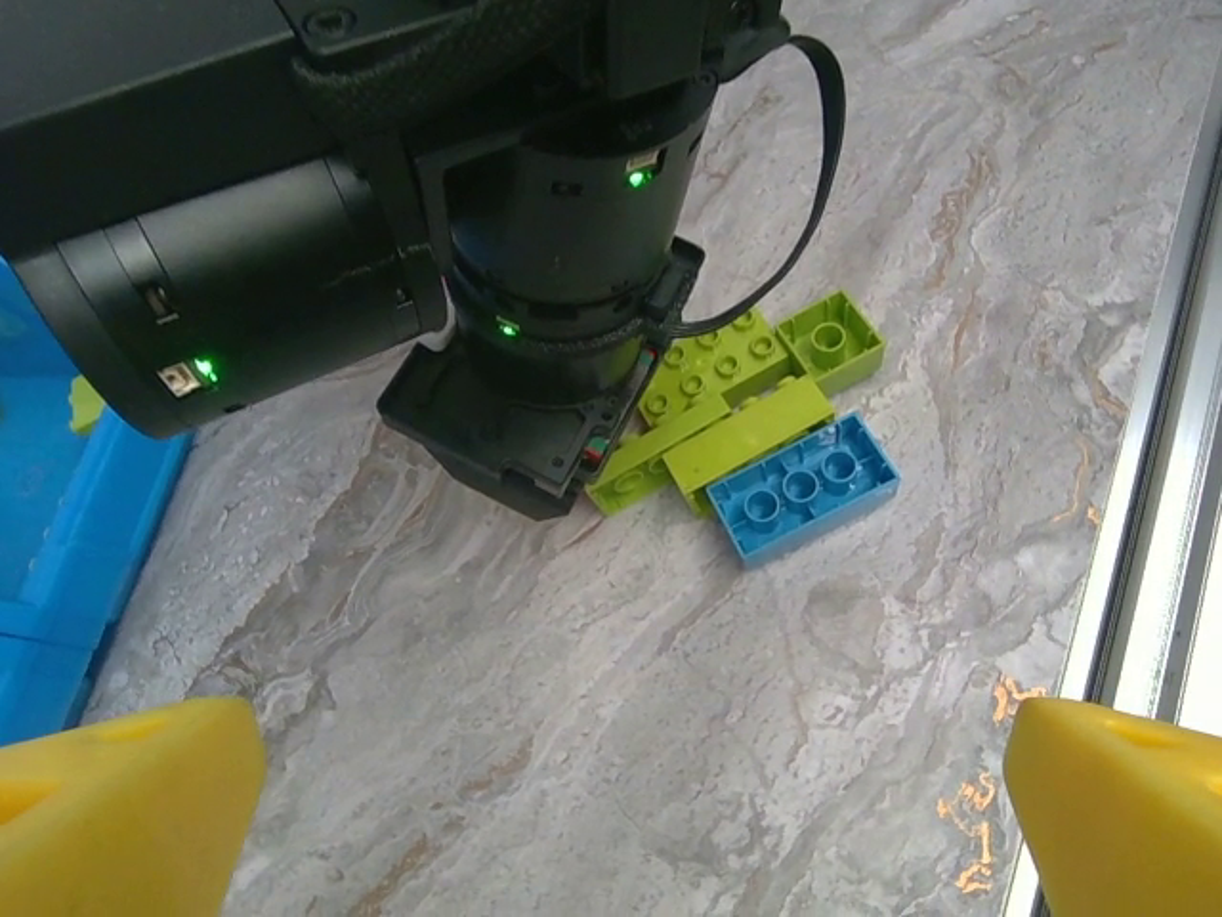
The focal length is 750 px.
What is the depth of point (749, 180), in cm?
36.4
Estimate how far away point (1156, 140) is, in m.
0.319
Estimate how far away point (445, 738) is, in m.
0.296
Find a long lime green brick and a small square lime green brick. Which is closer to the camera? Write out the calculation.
Long lime green brick: at (795, 409), depth ≈ 27.9 cm
Small square lime green brick: at (833, 342), depth ≈ 30.7 cm
Compare the depths: 27.9 < 30.7
Answer: long lime green brick
